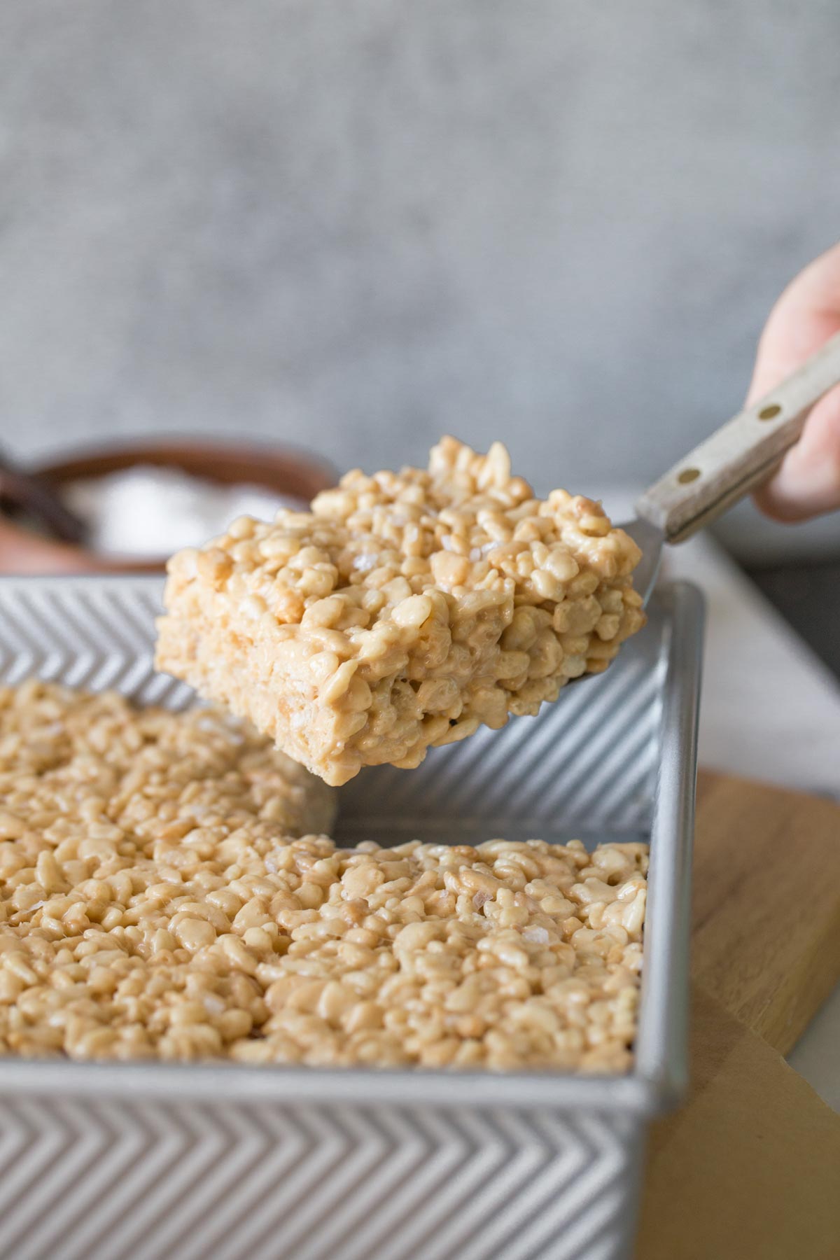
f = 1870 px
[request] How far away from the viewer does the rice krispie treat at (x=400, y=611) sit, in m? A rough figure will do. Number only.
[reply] 0.29
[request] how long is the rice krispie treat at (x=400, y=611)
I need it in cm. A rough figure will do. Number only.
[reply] 8
